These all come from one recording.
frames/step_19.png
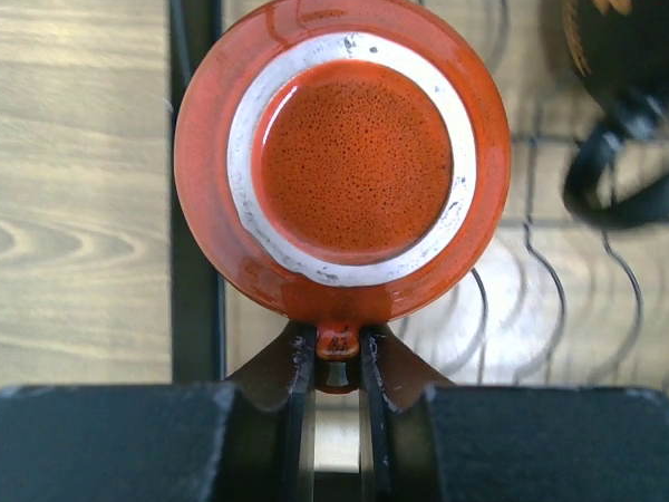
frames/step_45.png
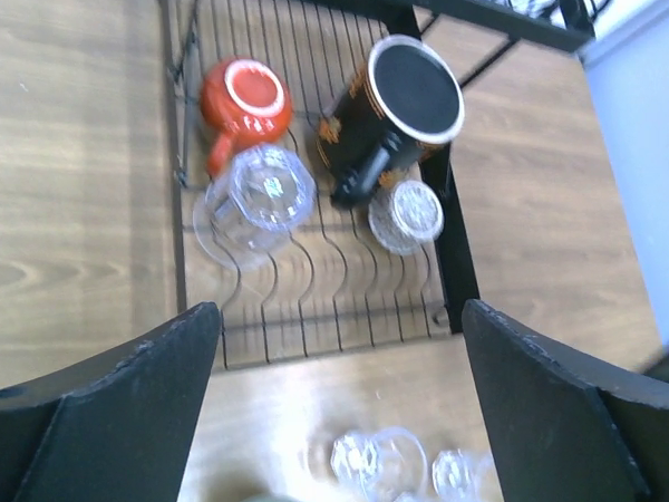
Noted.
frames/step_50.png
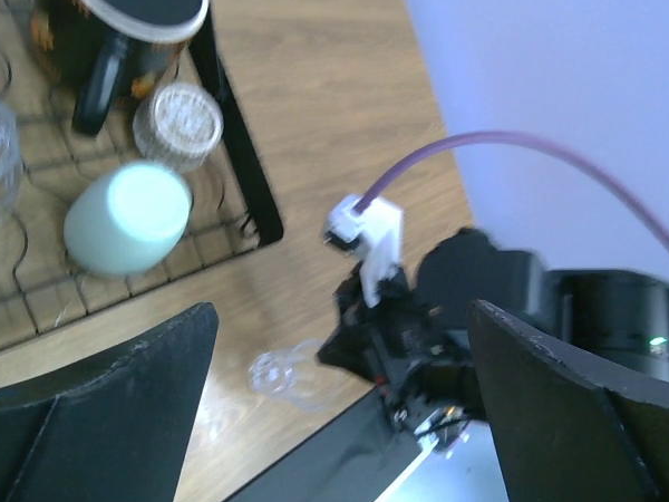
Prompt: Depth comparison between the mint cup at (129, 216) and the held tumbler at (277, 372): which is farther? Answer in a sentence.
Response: Measured from the camera, the farther of the mint cup at (129, 216) and the held tumbler at (277, 372) is the held tumbler.

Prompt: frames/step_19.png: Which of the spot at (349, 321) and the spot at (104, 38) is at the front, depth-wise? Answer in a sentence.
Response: Of the spot at (349, 321) and the spot at (104, 38), the shallower in depth is the spot at (349, 321).

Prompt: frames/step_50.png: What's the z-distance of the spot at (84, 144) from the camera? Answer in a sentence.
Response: The photo places the spot at (84, 144) at a depth of 37.7 cm.

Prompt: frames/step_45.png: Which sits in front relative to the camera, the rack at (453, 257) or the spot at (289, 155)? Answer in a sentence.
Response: Measured from the camera, the closer of the rack at (453, 257) and the spot at (289, 155) is the spot at (289, 155).

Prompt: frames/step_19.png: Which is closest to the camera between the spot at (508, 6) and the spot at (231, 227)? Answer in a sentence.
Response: In the comparison between the spot at (508, 6) and the spot at (231, 227), the closer to the camera is the spot at (231, 227).

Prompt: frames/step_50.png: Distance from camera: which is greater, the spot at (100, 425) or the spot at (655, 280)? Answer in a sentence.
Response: Ranking the spot at (100, 425) and the spot at (655, 280) by depth, the farther comes out as the spot at (655, 280).

